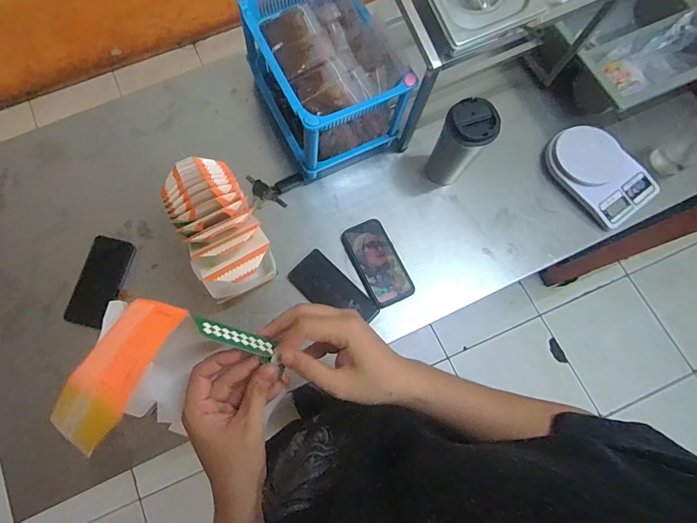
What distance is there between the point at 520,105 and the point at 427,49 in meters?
0.337

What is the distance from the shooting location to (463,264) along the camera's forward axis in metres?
0.760

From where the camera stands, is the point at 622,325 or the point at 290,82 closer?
the point at 290,82

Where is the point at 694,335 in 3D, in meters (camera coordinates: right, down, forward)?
(1.143, 0.247, 1.471)

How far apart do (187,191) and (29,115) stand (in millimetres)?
1586

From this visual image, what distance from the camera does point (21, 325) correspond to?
63.4cm

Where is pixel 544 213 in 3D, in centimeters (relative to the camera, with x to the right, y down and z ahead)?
(36.0, -9.1, 78.7)

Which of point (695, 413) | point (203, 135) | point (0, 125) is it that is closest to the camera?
point (203, 135)

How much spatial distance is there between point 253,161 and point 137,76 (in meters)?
1.258

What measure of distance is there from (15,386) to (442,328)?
1.252 meters

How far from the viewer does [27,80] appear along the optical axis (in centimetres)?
147.4

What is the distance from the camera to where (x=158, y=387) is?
41.1cm

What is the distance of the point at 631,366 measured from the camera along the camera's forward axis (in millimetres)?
1373

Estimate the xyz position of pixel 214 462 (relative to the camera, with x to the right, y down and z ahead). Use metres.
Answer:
(-0.120, 0.179, 0.340)

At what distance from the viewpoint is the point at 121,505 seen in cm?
120.5

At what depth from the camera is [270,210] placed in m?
0.753

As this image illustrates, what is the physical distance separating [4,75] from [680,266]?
8.646ft

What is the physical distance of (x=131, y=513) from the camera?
1201mm

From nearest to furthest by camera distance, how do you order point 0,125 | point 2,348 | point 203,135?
1. point 2,348
2. point 203,135
3. point 0,125

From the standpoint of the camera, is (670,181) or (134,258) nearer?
(134,258)

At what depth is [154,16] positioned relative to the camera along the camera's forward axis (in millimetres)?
1507

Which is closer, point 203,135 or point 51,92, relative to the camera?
point 203,135

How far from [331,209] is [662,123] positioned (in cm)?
65.4
